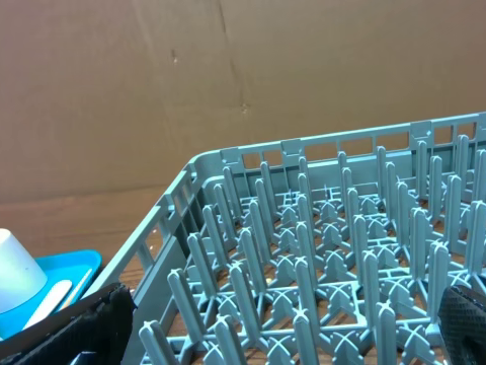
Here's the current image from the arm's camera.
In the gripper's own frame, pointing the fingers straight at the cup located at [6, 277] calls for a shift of 331 millimeters to the left and 191 millimeters down.
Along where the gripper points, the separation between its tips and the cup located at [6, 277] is 228 millimeters.
